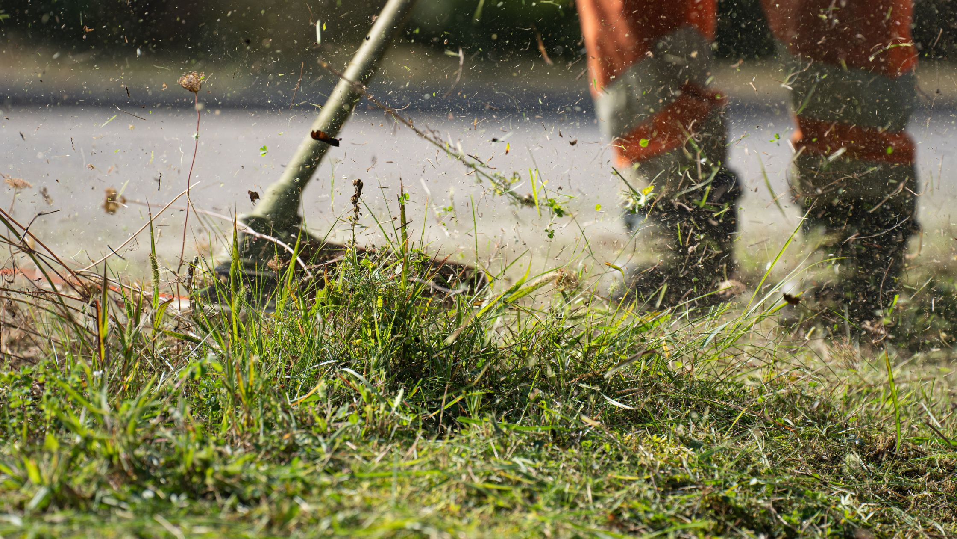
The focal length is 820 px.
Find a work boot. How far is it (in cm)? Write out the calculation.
Pixel: (858, 238)
Endpoints: (856, 326), (860, 165)
Size in pixels = √((860 - 856)² + (326 - 165)²) = 161 px
Actual size ≈ 26.6 cm
Depth = focal length × actual size / size in pixels = 820 × 26.6 / 161 = 135.5 cm
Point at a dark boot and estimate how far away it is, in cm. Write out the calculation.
Pixel: (689, 244)
Endpoints: (656, 307), (728, 171)
Size in pixels = √((728 - 656)² + (307 - 171)²) = 154 px
Actual size ≈ 25.4 cm
Depth = focal length × actual size / size in pixels = 820 × 25.4 / 154 = 135.2 cm
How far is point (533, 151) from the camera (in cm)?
141.1
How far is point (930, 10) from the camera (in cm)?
144.9
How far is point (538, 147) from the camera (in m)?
1.418
